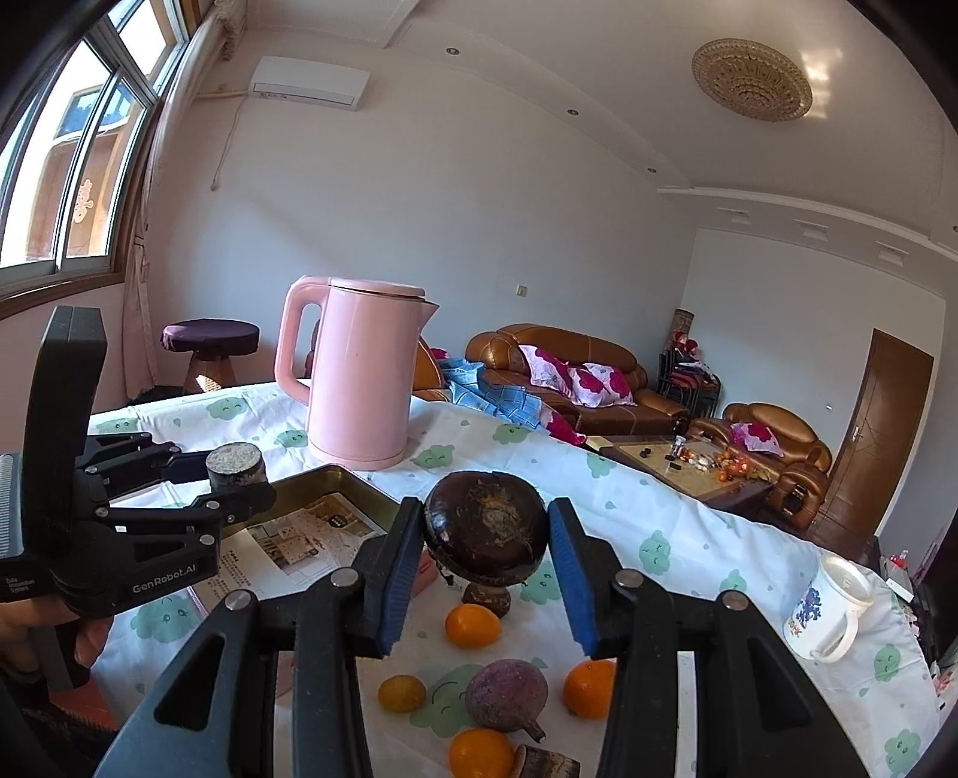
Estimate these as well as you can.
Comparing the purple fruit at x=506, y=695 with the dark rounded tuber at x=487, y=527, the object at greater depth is the purple fruit.
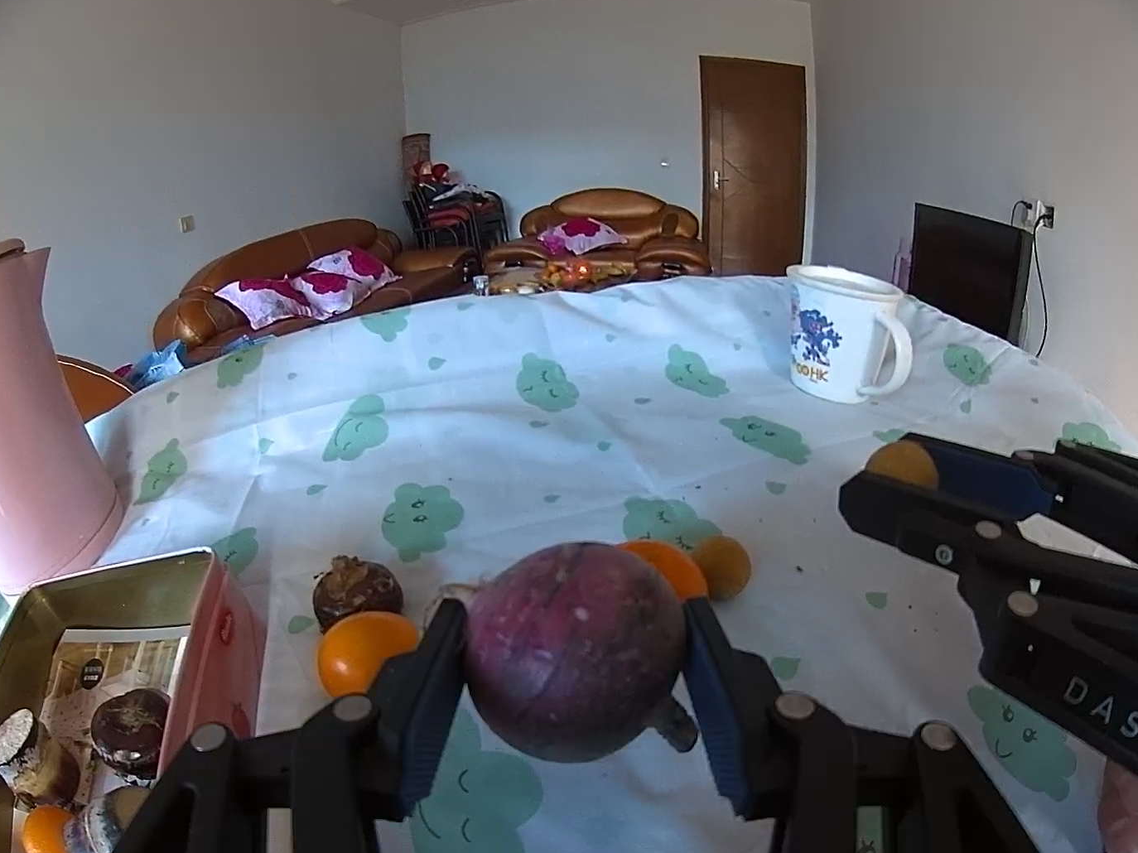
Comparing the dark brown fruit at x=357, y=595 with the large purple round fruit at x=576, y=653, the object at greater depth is the dark brown fruit.
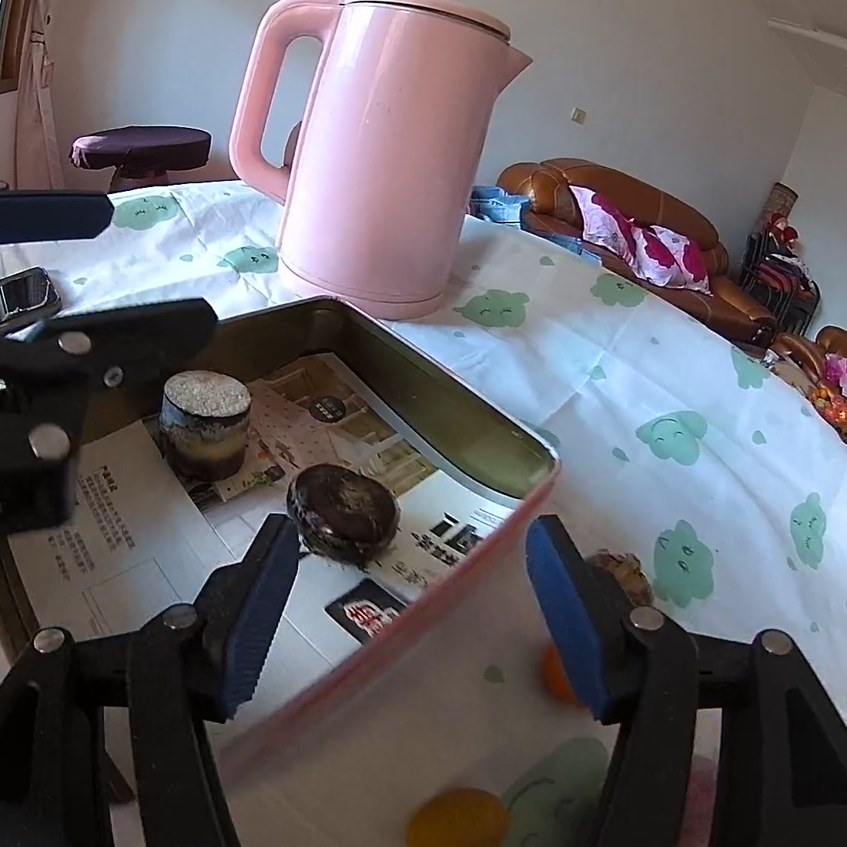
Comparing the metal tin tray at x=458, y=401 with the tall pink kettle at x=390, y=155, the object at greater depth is the tall pink kettle.
